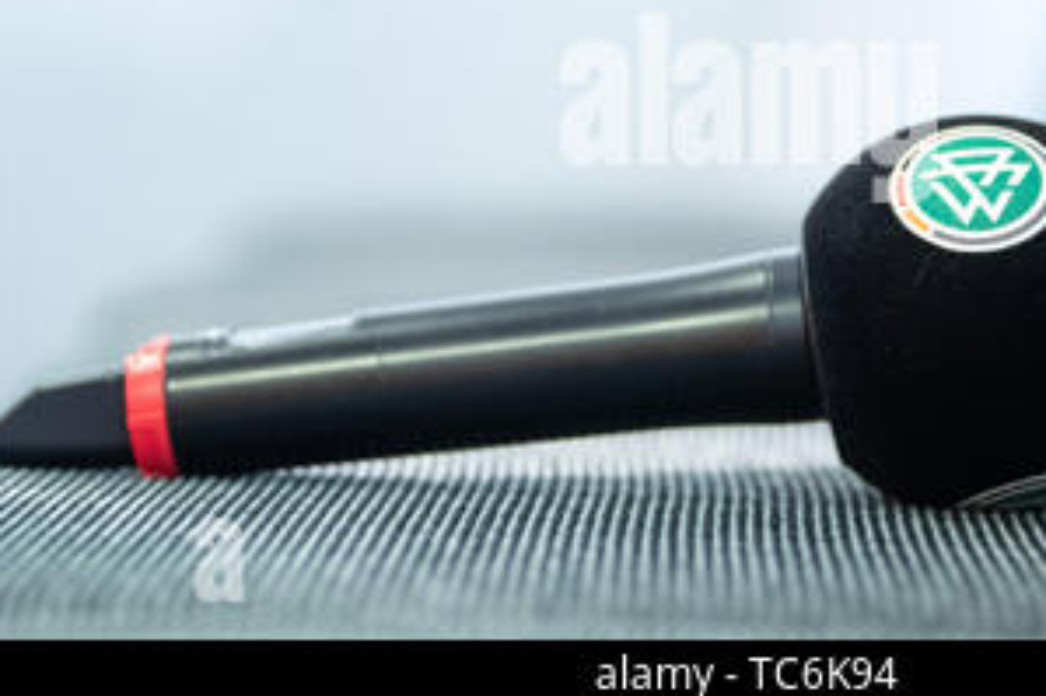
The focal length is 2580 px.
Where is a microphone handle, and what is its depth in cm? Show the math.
Pixel: (502, 368)
Opposite edges: (166, 403), (802, 334)
Size in pixels = √((802 - 166)² + (403 - 334)²) = 640 px
Actual size ≈ 16.8 cm
Depth = focal length · actual size / size in pixels = 2580 · 16.8 / 640 = 67.7 cm
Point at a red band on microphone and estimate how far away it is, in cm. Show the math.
Pixel: (148, 410)
Opposite edges: (145, 344), (152, 473)
Size in pixels = √((152 - 145)² + (473 - 344)²) = 129 px
Actual size ≈ 3.5 cm
Depth = focal length · actual size / size in pixels = 2580 · 3.5 / 129 = 70.0 cm
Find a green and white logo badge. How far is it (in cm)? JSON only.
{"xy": [977, 187], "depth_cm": 63.1}
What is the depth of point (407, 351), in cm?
68.1
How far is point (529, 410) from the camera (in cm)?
67.6
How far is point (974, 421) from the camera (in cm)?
62.1
